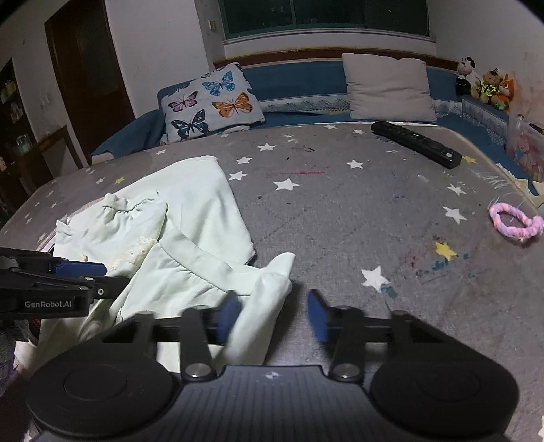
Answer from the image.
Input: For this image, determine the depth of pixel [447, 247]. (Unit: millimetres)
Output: 187 mm
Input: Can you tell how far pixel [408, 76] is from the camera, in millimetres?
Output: 1218 mm
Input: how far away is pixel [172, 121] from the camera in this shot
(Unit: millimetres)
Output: 1386 mm
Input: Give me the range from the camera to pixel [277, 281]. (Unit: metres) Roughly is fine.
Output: 0.13 m
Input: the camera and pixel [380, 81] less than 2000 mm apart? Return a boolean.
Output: true
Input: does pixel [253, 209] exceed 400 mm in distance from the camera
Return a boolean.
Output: false
